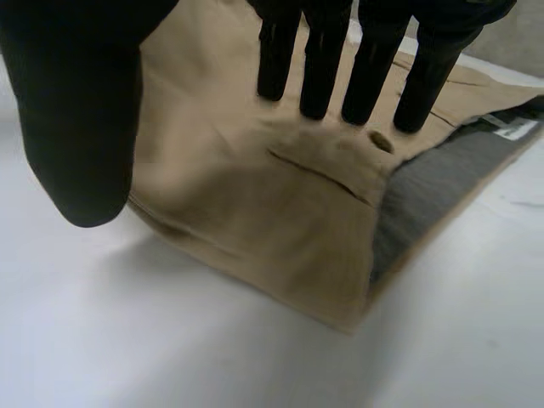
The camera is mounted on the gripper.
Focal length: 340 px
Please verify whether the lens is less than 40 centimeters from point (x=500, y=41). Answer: Nope
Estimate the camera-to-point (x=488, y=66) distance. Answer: 59.2 centimeters
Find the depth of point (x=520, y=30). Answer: 57.5 centimeters
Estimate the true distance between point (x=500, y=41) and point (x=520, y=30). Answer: 3.1 centimeters
